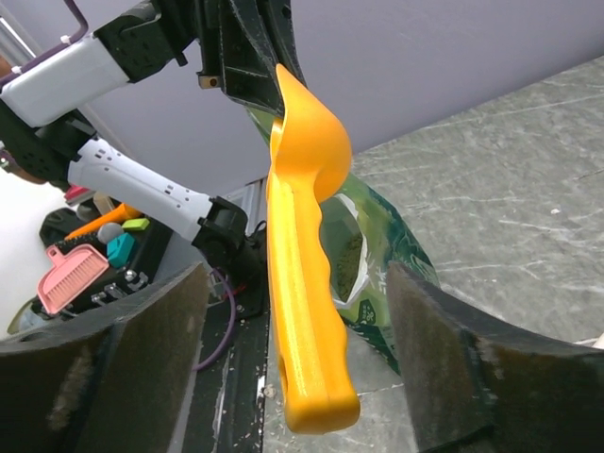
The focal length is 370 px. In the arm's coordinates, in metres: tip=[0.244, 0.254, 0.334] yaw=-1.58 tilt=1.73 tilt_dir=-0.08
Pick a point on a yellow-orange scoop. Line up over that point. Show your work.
Yellow-orange scoop: at (311, 153)
Spot straight below the gripper: (295, 270)
Offset right in the image ≈ 0.013 m
Offset up in the image ≈ 0.061 m
Image right, in the arm's axes = (cos(yaw), sin(yaw)) = (cos(-1.58), sin(-1.58)) = (-0.009, -1.000)
Image up, in the arm's axes = (-sin(yaw), cos(yaw)) = (1.000, -0.009)
Move = offset right * image right + offset up * image up = 0.013 * (-0.009, -1.000) + 0.061 * (1.000, -0.009) = (0.061, -0.014) m
Goal = tip + move = (0.244, 0.254) + (0.061, -0.014) = (0.305, 0.240) m
Length of the move = sqrt(0.061^2 + (-0.014)^2) = 0.063 m
Lined up already (within 0.02 m)? 0.063 >= 0.02, so no
